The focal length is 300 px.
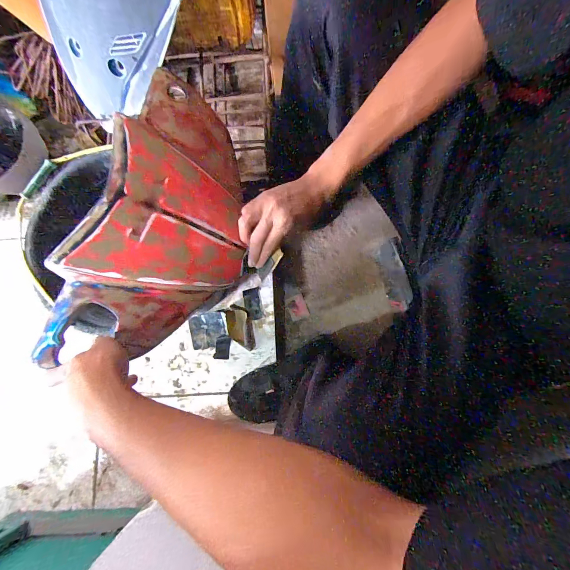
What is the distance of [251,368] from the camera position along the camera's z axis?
0.684m

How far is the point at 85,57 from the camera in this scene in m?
0.512

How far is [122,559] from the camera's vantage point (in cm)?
24.4

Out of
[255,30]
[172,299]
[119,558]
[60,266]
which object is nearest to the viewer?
[119,558]

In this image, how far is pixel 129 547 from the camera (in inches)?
10.16

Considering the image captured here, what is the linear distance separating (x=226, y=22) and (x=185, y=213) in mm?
442

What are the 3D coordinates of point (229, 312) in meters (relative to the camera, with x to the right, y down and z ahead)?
(-0.132, 0.066, 0.709)

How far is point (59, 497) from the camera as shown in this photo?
650mm

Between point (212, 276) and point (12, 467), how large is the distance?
0.705m

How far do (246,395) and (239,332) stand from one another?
14.3 centimetres

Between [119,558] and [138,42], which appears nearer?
[119,558]

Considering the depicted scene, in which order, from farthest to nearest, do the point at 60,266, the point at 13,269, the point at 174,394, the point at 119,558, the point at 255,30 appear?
1. the point at 13,269
2. the point at 174,394
3. the point at 255,30
4. the point at 60,266
5. the point at 119,558

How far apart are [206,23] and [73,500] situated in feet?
3.312

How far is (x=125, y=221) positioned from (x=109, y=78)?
0.381m

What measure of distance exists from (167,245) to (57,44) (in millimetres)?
488

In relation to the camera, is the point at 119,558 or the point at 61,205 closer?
the point at 119,558

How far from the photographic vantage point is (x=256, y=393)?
0.648 meters

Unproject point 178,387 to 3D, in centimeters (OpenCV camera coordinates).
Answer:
(-24.7, 23.6, 68.5)

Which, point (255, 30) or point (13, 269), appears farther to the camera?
point (13, 269)

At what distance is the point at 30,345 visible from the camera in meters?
0.724

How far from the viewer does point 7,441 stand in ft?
2.202

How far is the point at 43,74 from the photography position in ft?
2.297

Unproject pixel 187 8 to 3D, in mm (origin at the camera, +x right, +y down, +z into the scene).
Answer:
(-169, -476, 510)
